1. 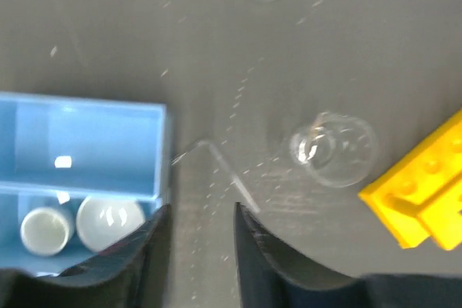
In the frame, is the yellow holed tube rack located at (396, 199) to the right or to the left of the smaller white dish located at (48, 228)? right
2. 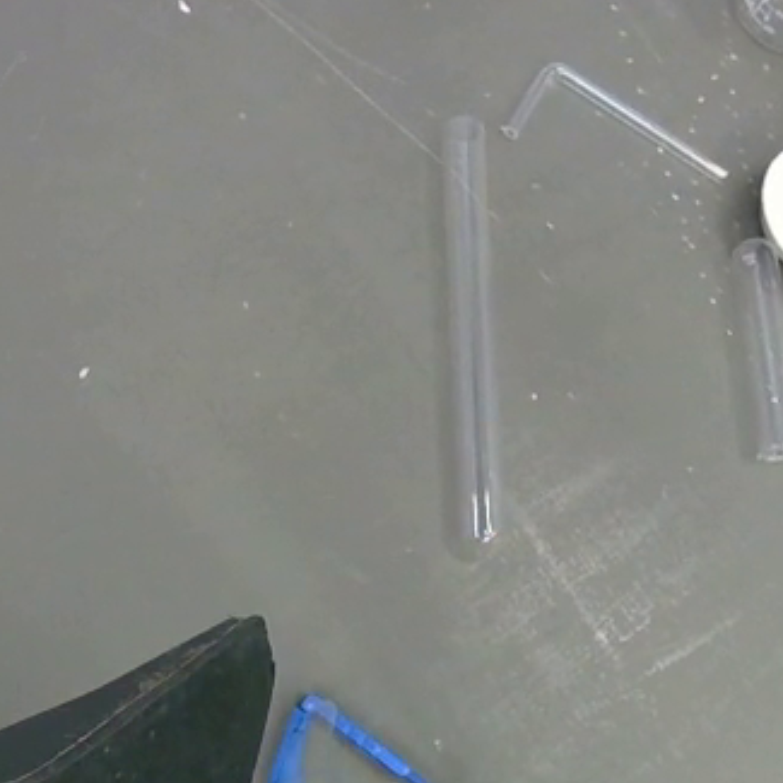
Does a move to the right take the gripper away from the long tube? yes
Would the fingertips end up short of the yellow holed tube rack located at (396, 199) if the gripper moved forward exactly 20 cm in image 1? no
